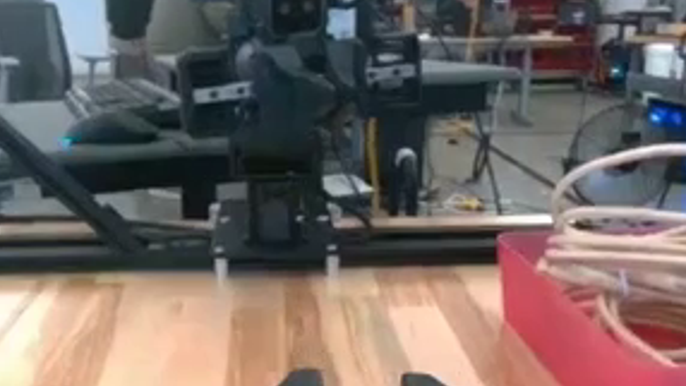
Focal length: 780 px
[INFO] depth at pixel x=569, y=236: 56.8 cm
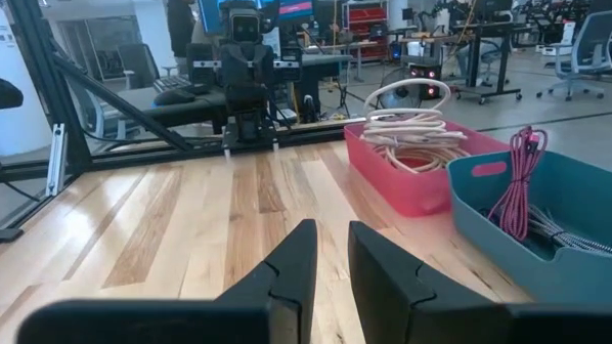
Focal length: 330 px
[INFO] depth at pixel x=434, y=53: 535.2 cm
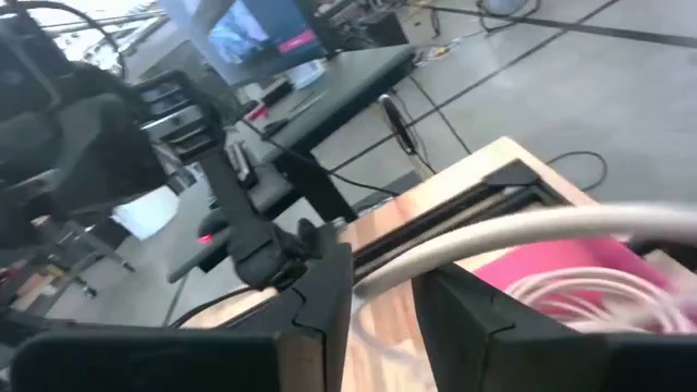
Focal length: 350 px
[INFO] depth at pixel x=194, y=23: 97.4 cm
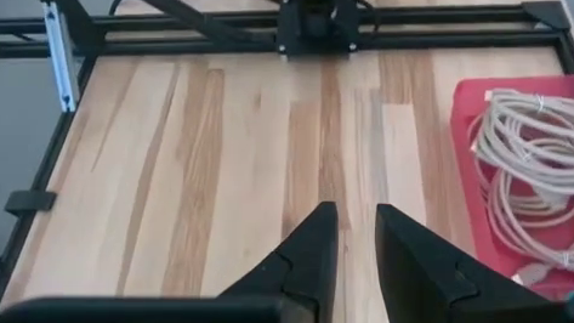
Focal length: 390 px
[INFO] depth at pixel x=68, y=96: 61.5 cm
